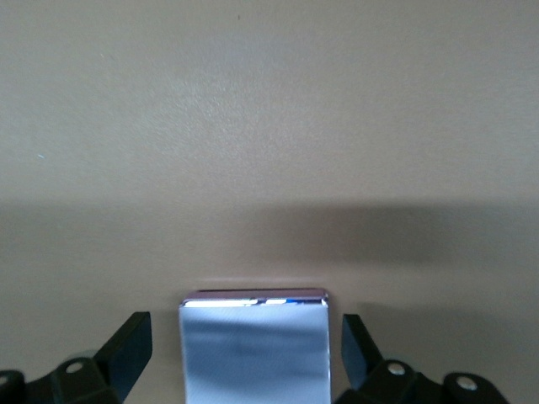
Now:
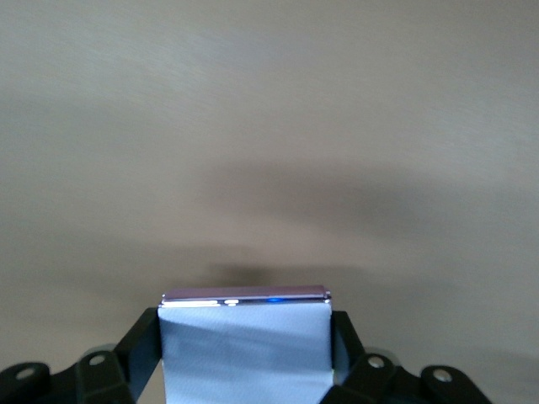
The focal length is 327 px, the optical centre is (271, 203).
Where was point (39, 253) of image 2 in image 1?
[437, 228]
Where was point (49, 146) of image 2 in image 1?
[449, 83]
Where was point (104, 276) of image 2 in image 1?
[527, 244]
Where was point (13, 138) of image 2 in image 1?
[403, 84]
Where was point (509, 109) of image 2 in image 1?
out of view
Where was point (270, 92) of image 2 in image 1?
out of view
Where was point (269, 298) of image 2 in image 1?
moved
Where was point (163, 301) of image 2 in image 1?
moved
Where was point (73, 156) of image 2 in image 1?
[481, 90]
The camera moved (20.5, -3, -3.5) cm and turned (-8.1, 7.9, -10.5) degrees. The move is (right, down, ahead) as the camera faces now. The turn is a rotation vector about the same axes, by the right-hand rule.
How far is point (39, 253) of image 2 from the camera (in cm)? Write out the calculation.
Match in image 1: (437, 228)
Lens distortion: small
Without the rotation = (437, 228) rotated by (8.1, -7.9, 10.5) degrees = (380, 206)
Shift in x = 380 - 39 = 341 px
Pixels from centre = 380 - 271 = 109 px
Depth = (focal length * move right - pixels from centre * move ahead) / shift = (327 * 20.5 - 109 * (-3.5)) / 341 = (6703.5 - (-381.5)) / 341 = 7085 / 341 = 20.8 cm
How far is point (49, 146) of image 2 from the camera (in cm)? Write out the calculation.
Match in image 1: (449, 83)
Lens distortion: small
Without the rotation = (449, 83) rotated by (8.1, -7.9, 10.5) degrees = (425, 69)
Shift in x = 425 - 49 = 376 px
Pixels from centre = 425 - 271 = 154 px
Depth = (focal length * move right - pixels from centre * move ahead) / shift = (327 * 20.5 - 154 * (-3.5)) / 376 = (6703.5 - (-539)) / 376 = 7242.5 / 376 = 19.3 cm
